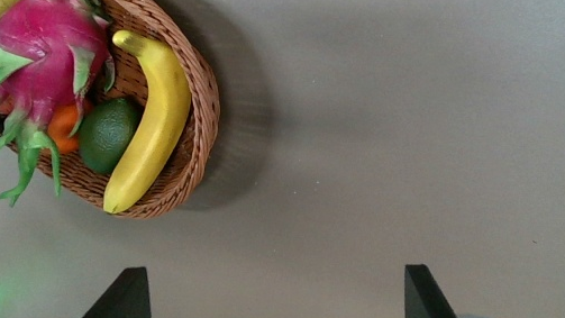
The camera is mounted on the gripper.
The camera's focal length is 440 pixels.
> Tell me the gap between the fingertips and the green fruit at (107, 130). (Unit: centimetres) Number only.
34.4
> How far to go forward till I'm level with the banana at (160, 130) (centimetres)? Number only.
27.2
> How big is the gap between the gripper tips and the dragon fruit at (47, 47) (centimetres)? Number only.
36.0
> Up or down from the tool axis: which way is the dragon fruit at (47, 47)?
up
